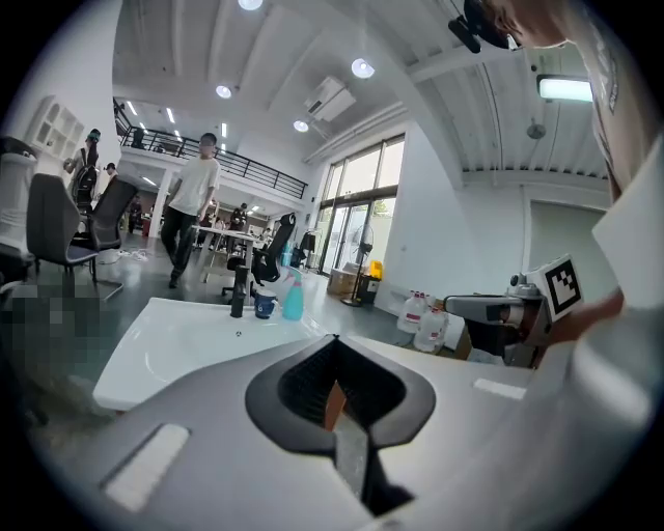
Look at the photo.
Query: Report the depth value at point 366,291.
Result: About 2.92 m.
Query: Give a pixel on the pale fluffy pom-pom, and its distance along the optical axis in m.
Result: Not in this picture.
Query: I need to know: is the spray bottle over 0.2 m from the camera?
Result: Yes.
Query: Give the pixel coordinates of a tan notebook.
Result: No tan notebook in view.
